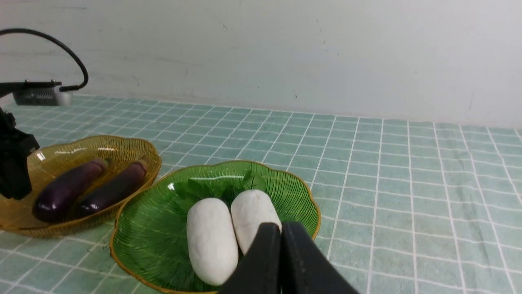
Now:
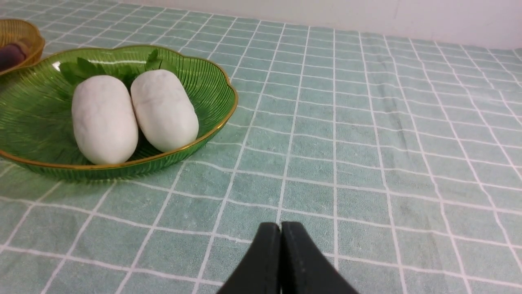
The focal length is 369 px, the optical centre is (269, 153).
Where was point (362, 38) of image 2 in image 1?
[437, 130]
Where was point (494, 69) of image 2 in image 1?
out of view
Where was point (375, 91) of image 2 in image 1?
[453, 194]
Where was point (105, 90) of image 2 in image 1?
[212, 216]
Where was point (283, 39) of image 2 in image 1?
[358, 136]
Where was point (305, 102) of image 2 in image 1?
[383, 209]
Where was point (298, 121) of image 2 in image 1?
[377, 231]
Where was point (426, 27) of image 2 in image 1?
[504, 116]
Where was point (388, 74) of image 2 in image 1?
[465, 174]
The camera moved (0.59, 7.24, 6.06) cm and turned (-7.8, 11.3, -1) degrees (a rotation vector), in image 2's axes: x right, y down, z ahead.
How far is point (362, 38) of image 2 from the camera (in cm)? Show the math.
Match in image 1: (437, 130)
Lens distortion: small
Without the rotation = (437, 130) rotated by (7.8, -11.3, 1) degrees = (358, 84)
Disparity in y = 84 − 38 = 46 px
Pixels from centre = 84 − 153 = -69 px
Depth = (focal length × move down − pixels from centre × move ahead) / disparity = (369 × 7.24 − (-69) × 6.06) / 46 = (2671.56 − (-418.14)) / 46 = 3089.7 / 46 = 67.2 cm
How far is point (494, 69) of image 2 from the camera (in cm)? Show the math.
Match in image 1: out of view, so can't triangulate
Estimated depth ≈ 60.5 cm
